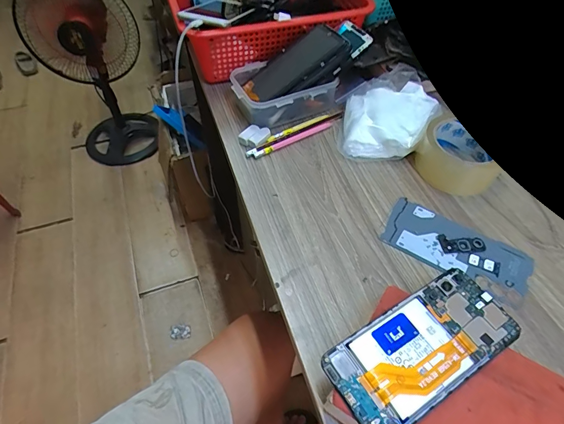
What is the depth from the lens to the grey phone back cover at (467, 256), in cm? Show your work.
Edges: (388, 217), (528, 287)
Physical span parallel to the image plane ≈ 17.0 cm
Apparent span = √((528 − 388)² + (287 − 217)²) = 157 px
Focal length ≈ 370 px
Distance from the camera = focal length × physical span ÷ apparent span = 370 × 17.0 ÷ 157 = 40.1 cm
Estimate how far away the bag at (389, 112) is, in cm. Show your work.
Edges: (344, 111), (441, 111)
Physical span parallel to the image plane ≈ 13.3 cm
Apparent span = 441 − 344 = 97 px
Distance from the camera = focal length × physical span ÷ apparent span = 370 × 13.3 ÷ 97 = 50.7 cm
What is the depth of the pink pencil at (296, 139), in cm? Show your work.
Edges: (252, 157), (333, 122)
Physical span parallel to the image plane ≈ 11.9 cm
Apparent span = √((333 − 252)² + (157 − 122)²) = 88 px
Distance from the camera = focal length × physical span ÷ apparent span = 370 × 11.9 ÷ 88 = 50.0 cm
